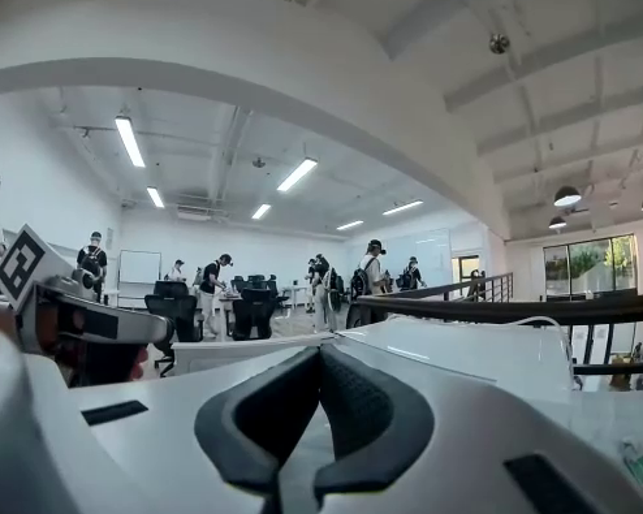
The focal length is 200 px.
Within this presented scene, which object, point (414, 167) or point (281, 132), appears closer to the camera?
point (414, 167)

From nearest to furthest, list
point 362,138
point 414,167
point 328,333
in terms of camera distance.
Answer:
point 328,333 → point 362,138 → point 414,167

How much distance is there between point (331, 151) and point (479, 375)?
13.987 ft

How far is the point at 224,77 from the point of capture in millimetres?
749

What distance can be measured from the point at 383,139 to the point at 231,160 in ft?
11.208

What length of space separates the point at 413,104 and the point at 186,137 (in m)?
3.527

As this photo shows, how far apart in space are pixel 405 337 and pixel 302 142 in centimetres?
389.5

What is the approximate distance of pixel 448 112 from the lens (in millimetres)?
2388

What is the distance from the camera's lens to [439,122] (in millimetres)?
2122

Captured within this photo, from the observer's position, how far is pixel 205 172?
3.947 m

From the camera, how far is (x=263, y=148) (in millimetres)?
3568

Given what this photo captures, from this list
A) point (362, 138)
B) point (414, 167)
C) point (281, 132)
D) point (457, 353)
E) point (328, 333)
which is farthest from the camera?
point (281, 132)

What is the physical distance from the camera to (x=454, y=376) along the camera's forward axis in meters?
0.226

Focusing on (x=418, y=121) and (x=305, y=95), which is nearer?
(x=305, y=95)

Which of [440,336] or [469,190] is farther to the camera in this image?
[469,190]

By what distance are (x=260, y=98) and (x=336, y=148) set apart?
307.9 centimetres

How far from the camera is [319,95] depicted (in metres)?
1.054

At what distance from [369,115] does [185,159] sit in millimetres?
3914

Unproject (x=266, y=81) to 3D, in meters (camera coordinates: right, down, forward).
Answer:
(-0.317, -0.992, 0.859)

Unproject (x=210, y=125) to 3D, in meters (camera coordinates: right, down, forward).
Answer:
(-1.792, -2.085, 2.530)

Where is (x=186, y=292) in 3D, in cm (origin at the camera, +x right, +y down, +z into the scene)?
(-133.7, 36.1, 173.4)

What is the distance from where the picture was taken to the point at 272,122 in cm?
286.6

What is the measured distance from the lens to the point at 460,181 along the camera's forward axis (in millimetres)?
2296
